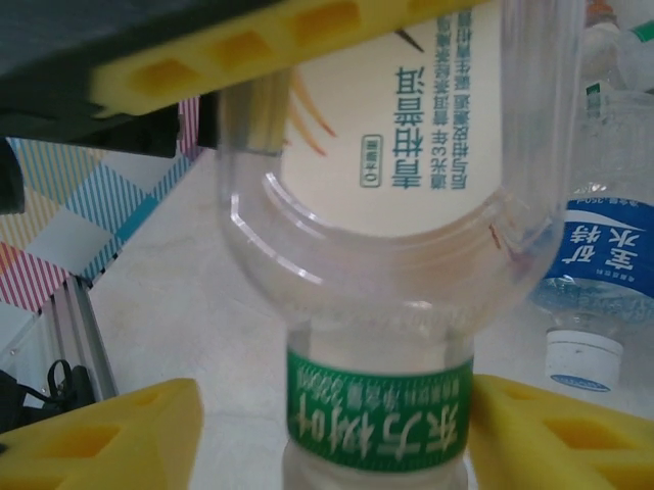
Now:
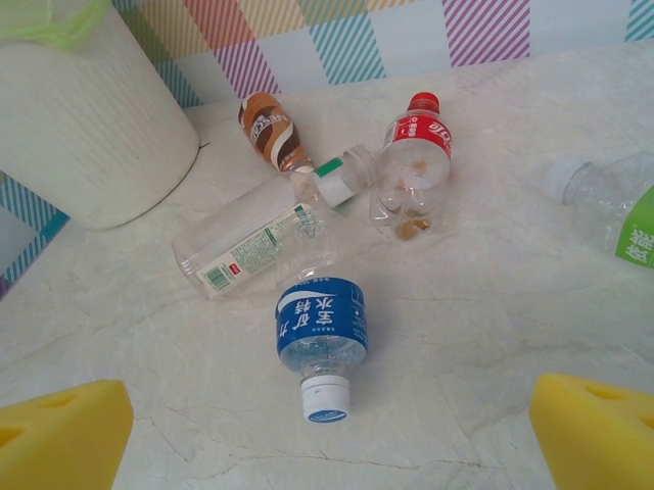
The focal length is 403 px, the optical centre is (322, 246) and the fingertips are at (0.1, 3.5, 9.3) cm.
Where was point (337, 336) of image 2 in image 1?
[634, 290]
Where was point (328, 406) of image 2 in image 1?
[592, 376]
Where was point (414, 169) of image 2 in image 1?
out of view
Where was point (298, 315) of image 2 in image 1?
[577, 245]
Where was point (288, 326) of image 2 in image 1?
[557, 255]
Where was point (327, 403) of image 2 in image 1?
[592, 372]
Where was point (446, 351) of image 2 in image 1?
out of view
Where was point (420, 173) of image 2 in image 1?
out of view
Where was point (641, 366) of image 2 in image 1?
out of view
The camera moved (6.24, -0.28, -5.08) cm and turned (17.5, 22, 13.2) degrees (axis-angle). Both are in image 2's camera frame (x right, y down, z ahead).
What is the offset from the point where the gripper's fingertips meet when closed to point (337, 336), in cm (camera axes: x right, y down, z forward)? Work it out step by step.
In image 1: (634, 290)
Lens distortion: small
Corrected for the turn = (634, 290) rotated by (-17.5, -22, -13.2) degrees = (460, 353)
Disparity in x = 460 - 337 = 123 px
Pixels from centre = 460 - 322 = 138 px
Depth = (focal length * move right - pixels from centre * move ahead) / disparity = (403 * 6.24 - 138 * (-5.08)) / 123 = (2514.72 - (-701.04)) / 123 = 3215.76 / 123 = 26.1 cm
Right of the camera = (x - centre x) * depth / focal length = (337 - 322) * 26.1 / 403 = 1.0 cm
Down from the camera = (y - centre y) * depth / focal length = (336 - 246) * 26.1 / 403 = 5.8 cm
Offset = (right, down, depth) - fingertips = (1.0, 5.8, 26.1) - (0.1, 3.5, 9.3) = (0.9, 2.3, 16.8) cm
Between the fingers? no
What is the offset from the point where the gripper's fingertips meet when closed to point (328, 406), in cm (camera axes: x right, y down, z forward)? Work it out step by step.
In image 1: (592, 376)
Lens distortion: small
Corrected for the turn = (592, 376) rotated by (-17.5, -22, -13.2) degrees = (458, 444)
Disparity in x = 458 - 328 = 130 px
Pixels from centre = 458 - 322 = 136 px
Depth = (focal length * move right - pixels from centre * move ahead) / disparity = (403 * 6.24 - 136 * (-5.08)) / 130 = (2514.72 - (-690.88)) / 130 = 3205.6 / 130 = 24.7 cm
Right of the camera = (x - centre x) * depth / focal length = (328 - 322) * 24.7 / 403 = 0.4 cm
Down from the camera = (y - centre y) * depth / focal length = (406 - 246) * 24.7 / 403 = 9.8 cm
Offset = (right, down, depth) - fingertips = (0.4, 9.8, 24.7) - (0.1, 3.5, 9.3) = (0.3, 6.3, 15.4) cm
Between the fingers? no
